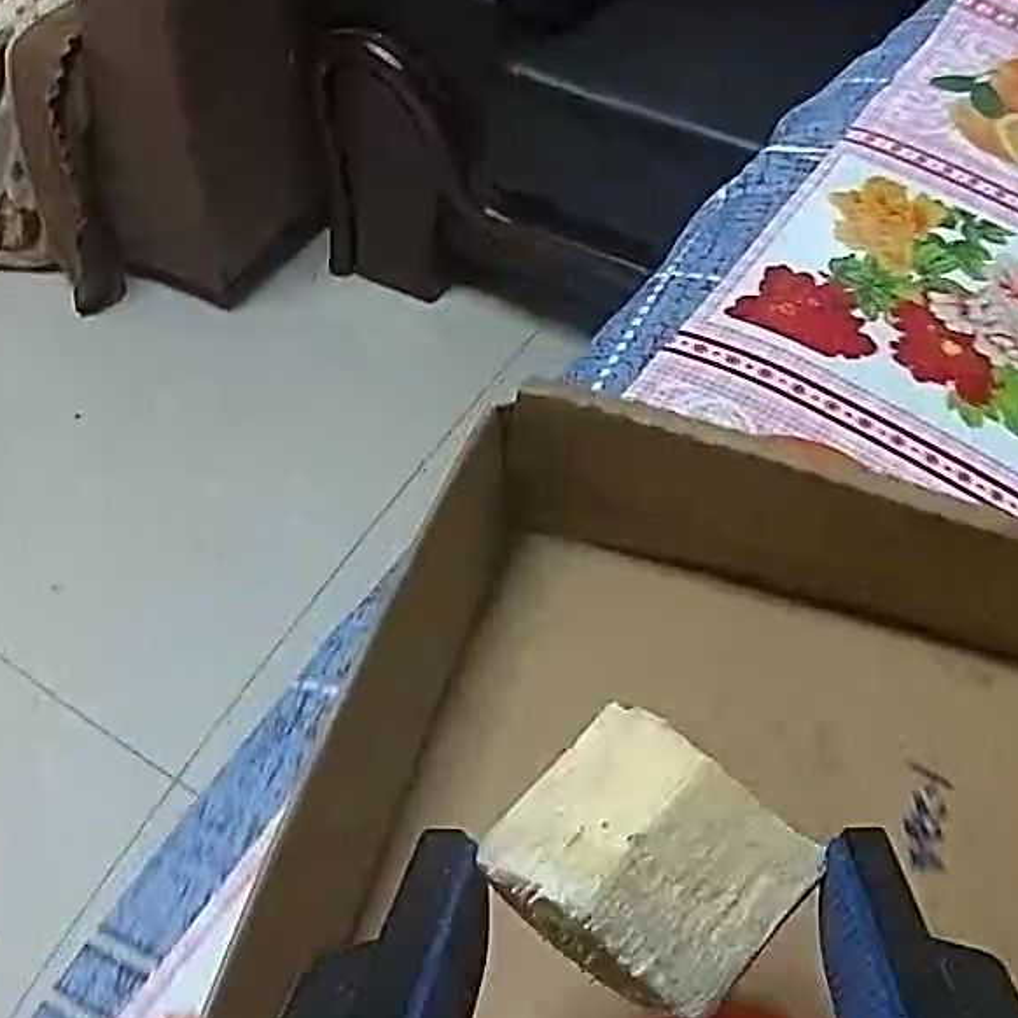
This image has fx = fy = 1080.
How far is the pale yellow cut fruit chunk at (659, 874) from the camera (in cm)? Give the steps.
Physical size ≈ 3.0 cm
Edge pixels: (538, 776), (757, 954)
Size in pixels = √((757 − 538)² + (954 − 776)²) = 282 px
Depth = focal length × physical size ÷ size in pixels = 1080 × 3.0 ÷ 282 = 11.5 cm
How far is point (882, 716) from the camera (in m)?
0.218
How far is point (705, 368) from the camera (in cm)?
27.6
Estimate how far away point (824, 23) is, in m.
1.161
